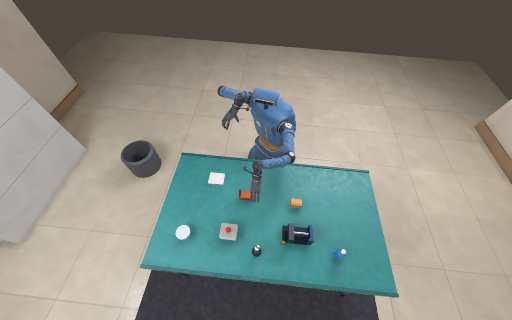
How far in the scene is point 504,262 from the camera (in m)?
2.171

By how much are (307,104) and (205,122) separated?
1639mm

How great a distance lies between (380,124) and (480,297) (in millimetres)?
2214

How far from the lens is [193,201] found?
5.231 feet

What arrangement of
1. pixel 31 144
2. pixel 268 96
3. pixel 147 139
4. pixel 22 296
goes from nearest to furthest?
pixel 268 96
pixel 22 296
pixel 31 144
pixel 147 139

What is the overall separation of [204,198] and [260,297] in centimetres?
109.3

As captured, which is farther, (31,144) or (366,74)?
(366,74)

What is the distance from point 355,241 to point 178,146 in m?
2.357

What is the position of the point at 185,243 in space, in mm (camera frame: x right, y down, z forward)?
(-472, 559, 1425)

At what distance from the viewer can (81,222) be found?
2.270 m

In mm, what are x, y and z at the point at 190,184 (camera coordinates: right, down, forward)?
(-515, 193, 1674)

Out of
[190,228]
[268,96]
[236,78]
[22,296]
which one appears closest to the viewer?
[190,228]

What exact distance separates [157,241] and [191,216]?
0.862ft

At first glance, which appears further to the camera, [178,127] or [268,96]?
[178,127]

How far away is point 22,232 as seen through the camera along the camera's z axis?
2.131 meters

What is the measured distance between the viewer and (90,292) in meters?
1.922

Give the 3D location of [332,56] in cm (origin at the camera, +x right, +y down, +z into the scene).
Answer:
(153.1, -207.2, 426.0)

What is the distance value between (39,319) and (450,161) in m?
4.777

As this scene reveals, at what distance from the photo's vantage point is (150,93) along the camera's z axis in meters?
3.469

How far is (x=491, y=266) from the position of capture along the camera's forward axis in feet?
7.041

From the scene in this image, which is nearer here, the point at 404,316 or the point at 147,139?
the point at 404,316

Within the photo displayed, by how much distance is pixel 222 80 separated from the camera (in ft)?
12.198

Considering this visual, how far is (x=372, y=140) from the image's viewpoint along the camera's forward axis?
3.043 m
